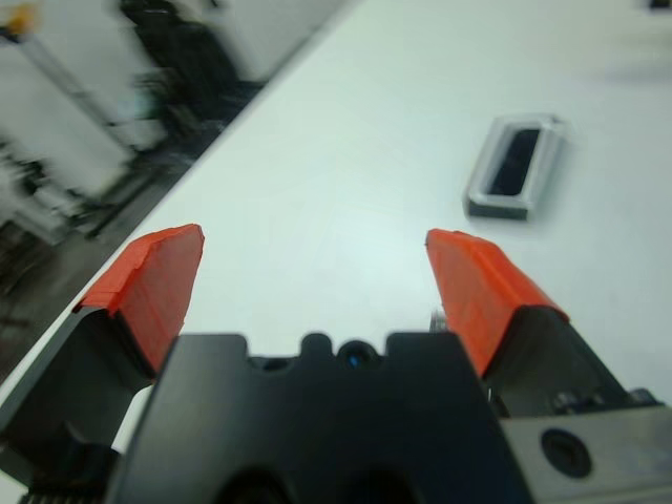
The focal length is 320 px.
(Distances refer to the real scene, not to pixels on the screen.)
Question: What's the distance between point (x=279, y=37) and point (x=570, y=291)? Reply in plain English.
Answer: Straight line: 2937 millimetres.

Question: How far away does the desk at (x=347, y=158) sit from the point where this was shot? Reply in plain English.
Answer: 415 millimetres.

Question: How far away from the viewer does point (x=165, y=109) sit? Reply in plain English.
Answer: 1822 millimetres from the camera.

